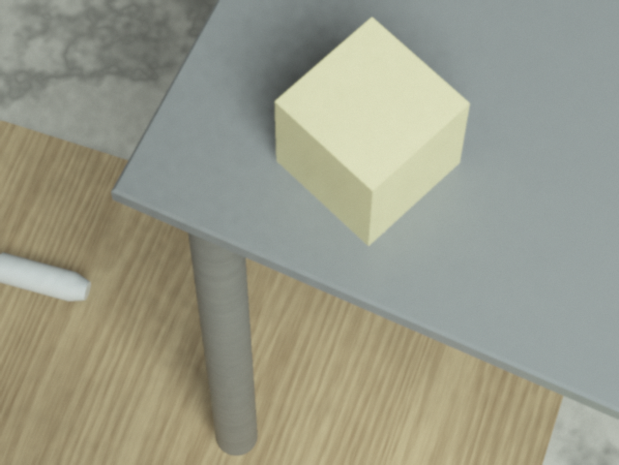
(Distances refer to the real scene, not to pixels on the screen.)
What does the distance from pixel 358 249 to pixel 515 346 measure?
2.17 inches

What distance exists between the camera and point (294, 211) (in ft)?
1.952

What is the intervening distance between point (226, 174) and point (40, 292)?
28.7 cm

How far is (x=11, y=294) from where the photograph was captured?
2.871 ft

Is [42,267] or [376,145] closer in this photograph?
[376,145]

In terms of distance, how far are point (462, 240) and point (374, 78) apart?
0.059 metres

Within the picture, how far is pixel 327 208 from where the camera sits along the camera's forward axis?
59.5 centimetres

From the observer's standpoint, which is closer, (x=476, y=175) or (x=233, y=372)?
(x=476, y=175)

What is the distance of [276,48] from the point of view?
0.617 metres

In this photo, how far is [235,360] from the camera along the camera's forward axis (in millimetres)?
737

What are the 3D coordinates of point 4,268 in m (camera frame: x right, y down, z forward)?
(-0.134, 0.016, 0.866)

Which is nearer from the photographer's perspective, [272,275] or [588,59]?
[588,59]

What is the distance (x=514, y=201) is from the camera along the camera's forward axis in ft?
1.957

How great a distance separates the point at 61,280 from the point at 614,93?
13.02 inches

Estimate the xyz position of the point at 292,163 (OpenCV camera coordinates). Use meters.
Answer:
(-0.005, -0.021, 0.591)

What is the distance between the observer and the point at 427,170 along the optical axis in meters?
0.582

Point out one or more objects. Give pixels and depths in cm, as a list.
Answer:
- block (369, 130): 56.2 cm

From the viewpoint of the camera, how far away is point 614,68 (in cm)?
61.5
